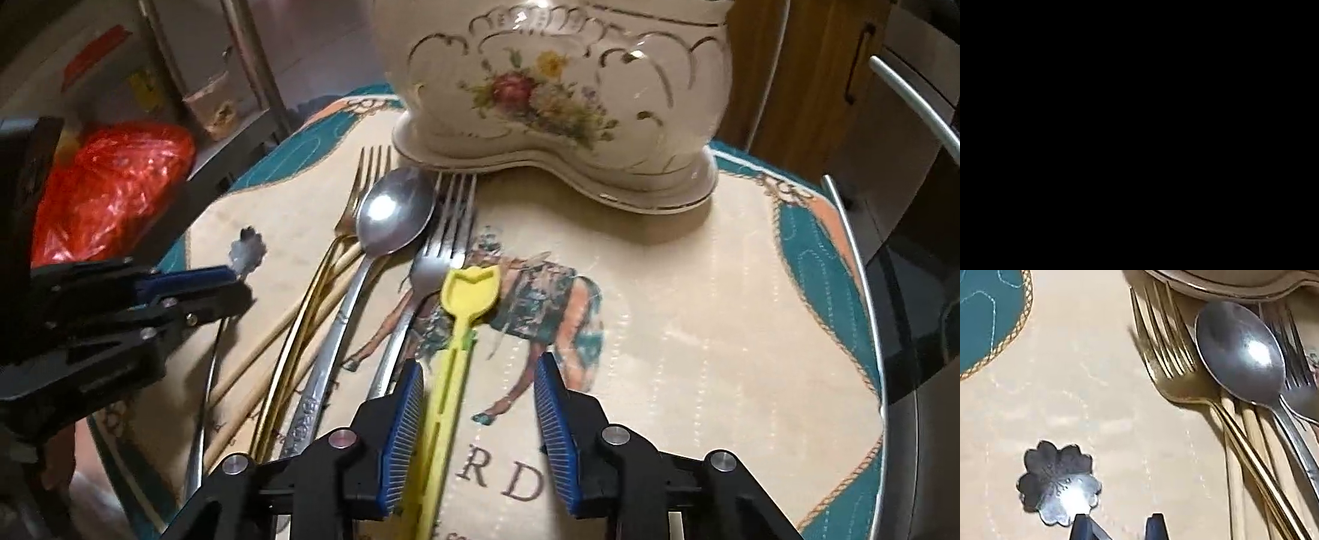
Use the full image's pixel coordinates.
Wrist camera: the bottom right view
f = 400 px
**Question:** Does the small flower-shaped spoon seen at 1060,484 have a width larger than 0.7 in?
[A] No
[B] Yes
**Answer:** B

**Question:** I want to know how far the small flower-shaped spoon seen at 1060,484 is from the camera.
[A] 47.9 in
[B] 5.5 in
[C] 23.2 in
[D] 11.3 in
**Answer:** B

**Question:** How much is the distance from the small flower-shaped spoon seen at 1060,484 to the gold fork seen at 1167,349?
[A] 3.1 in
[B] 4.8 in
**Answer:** A

